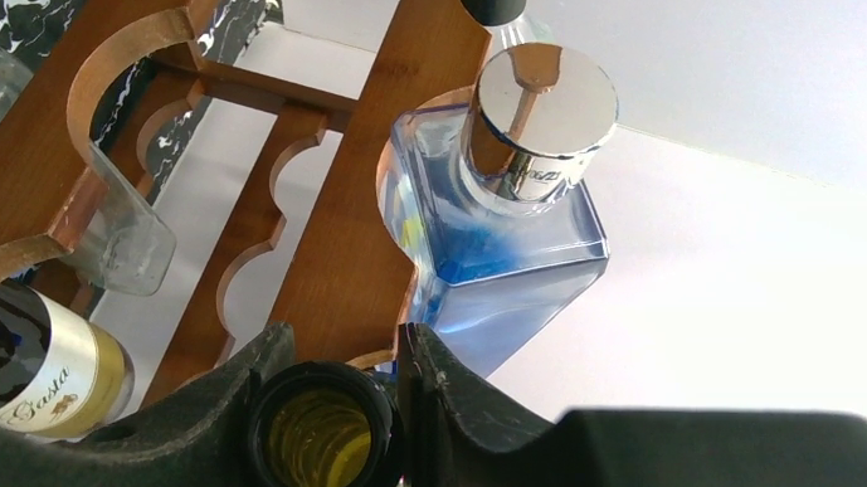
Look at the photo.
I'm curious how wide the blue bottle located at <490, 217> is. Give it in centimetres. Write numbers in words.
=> Seven centimetres
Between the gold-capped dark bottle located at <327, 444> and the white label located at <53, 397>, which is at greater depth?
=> The white label
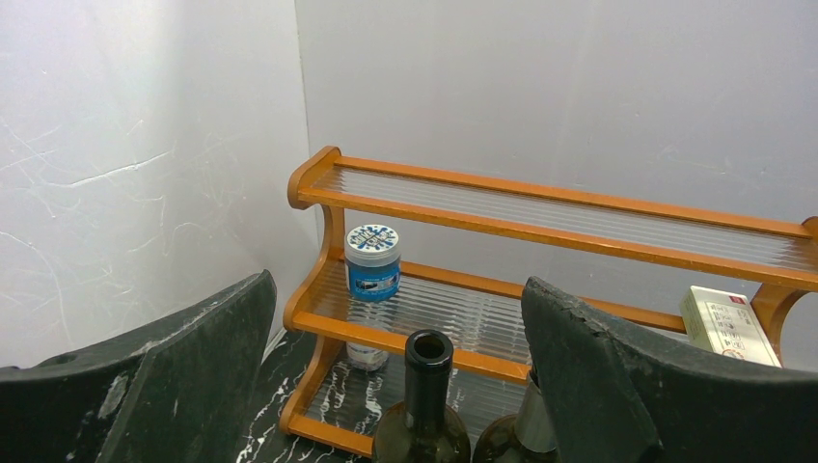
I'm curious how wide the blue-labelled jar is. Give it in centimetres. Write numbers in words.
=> Six centimetres
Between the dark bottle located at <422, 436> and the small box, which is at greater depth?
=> The small box
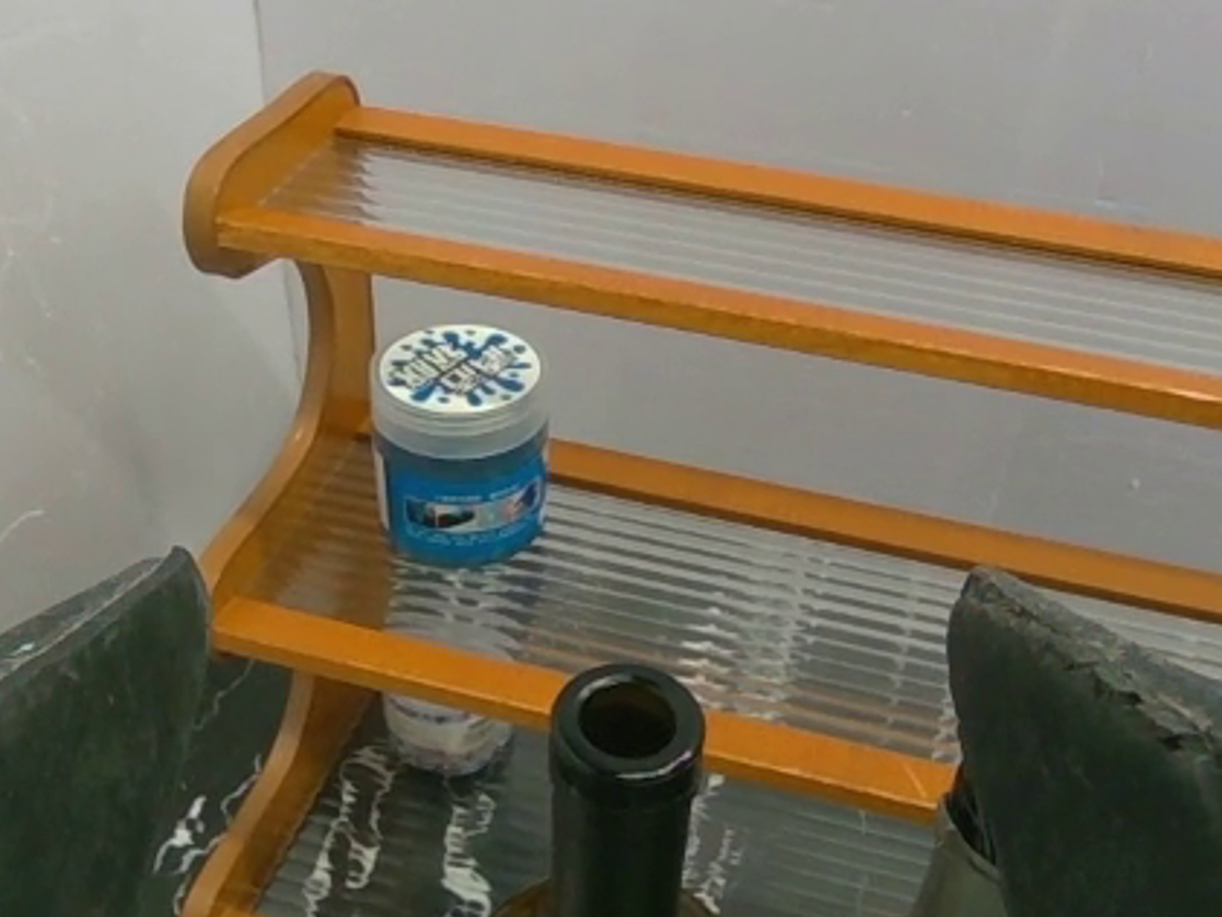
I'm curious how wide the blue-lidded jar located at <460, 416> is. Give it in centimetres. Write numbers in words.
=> Six centimetres
